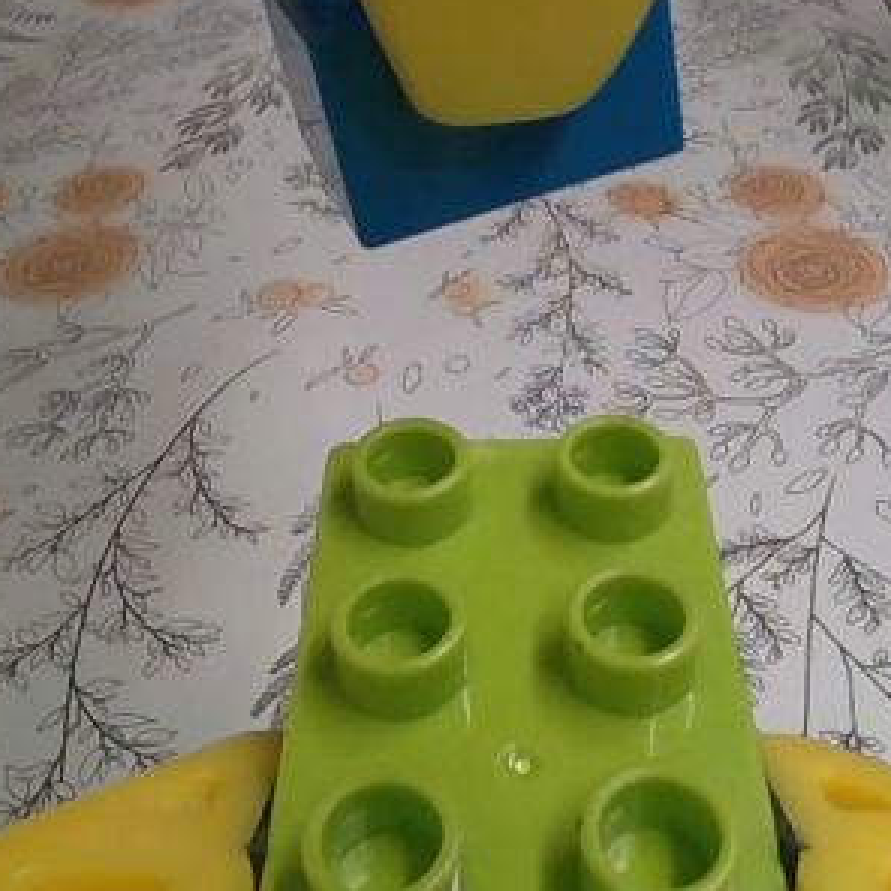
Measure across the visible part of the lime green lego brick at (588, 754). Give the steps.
Physical size ~ 3.0 cm
Edges: (284, 754), (757, 754)
Size in the image = 757 - 284 = 473 px
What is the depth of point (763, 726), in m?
0.198
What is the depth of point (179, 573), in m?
0.232
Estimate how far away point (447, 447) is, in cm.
9.5
